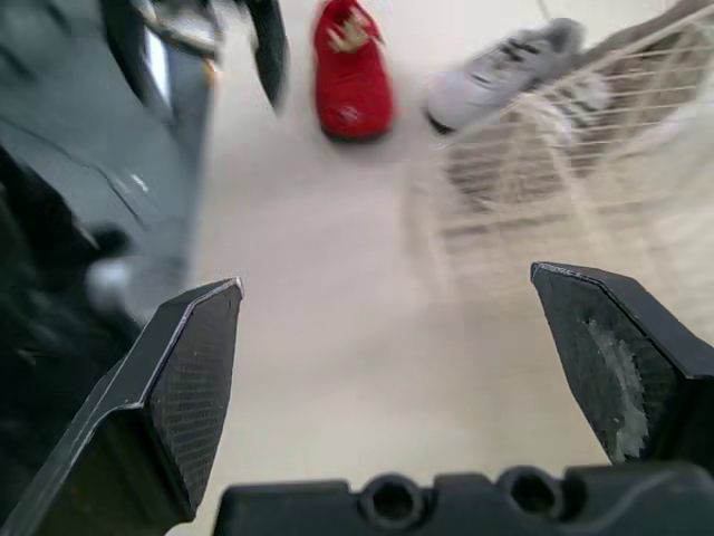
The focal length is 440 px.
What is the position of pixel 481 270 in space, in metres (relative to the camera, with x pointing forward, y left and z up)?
(0.347, -0.097, -0.001)

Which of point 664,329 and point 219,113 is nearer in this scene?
point 664,329

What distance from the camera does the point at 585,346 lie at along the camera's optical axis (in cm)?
8.1

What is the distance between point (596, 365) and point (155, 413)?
2.86 inches

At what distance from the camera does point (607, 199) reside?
0.377 m

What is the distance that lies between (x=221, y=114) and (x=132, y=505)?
43.1 cm

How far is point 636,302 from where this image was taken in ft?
0.233

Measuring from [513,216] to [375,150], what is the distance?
0.138m

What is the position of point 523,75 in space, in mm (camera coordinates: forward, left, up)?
(390, -148, 175)

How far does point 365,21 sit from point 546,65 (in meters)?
0.168

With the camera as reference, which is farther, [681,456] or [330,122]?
[330,122]

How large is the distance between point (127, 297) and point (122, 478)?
45.9 cm

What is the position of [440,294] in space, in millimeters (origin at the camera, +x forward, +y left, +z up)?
(337, -62, -19)

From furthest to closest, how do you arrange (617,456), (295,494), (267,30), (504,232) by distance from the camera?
(504,232) > (267,30) > (617,456) > (295,494)

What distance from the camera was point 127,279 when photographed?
1.546 ft

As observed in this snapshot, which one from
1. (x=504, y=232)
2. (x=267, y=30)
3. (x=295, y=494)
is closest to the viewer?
(x=295, y=494)

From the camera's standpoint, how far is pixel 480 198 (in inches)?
14.49

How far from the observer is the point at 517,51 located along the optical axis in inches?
15.47

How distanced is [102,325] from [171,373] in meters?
0.433

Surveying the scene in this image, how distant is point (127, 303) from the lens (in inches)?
18.26

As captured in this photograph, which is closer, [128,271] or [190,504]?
[190,504]

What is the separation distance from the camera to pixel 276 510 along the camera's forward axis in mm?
47

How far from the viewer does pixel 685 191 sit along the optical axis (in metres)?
0.381
